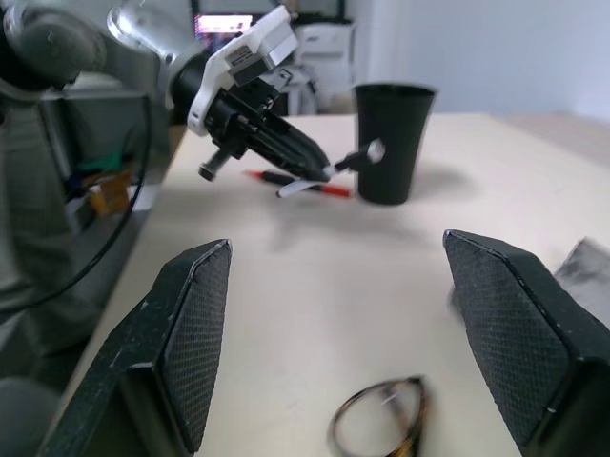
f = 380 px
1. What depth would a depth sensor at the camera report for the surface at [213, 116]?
30.1 centimetres
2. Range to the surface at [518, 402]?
6.9 centimetres
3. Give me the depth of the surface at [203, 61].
31.1 centimetres
